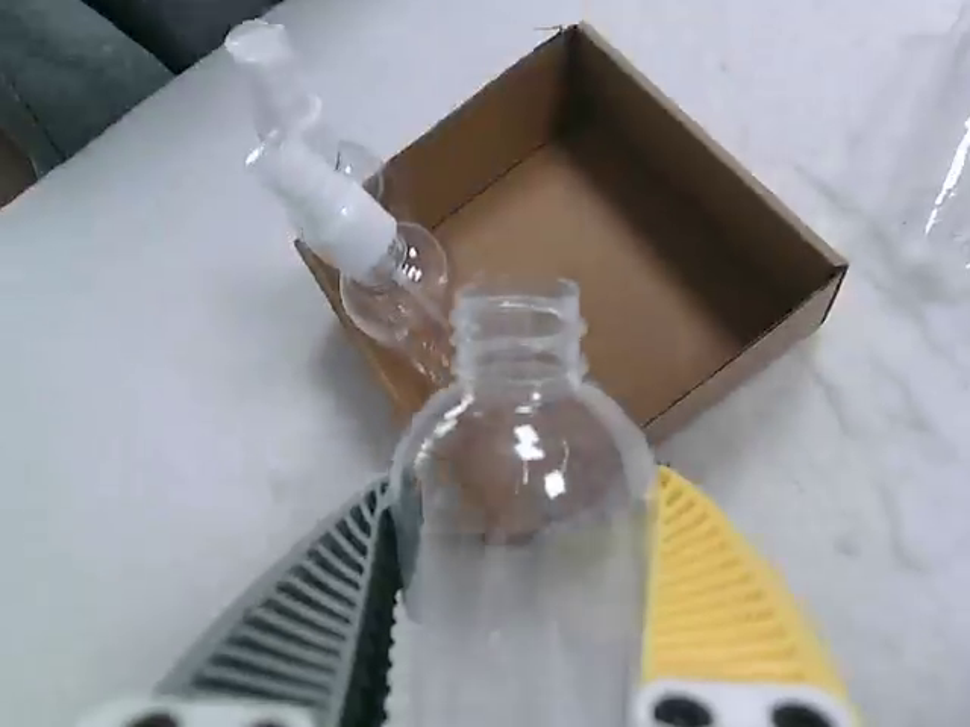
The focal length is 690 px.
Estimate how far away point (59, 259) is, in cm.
34.4
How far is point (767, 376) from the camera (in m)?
0.260
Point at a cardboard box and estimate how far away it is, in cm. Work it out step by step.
Location: (605, 273)
Opposite edges: (467, 103), (757, 370)
Size in pixels = √((757 - 467)² + (370 - 103)²) = 394 px
True size ≈ 14.9 cm
Depth = focal length × true size / size in pixels = 690 × 14.9 / 394 = 26.1 cm
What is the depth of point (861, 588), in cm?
23.9
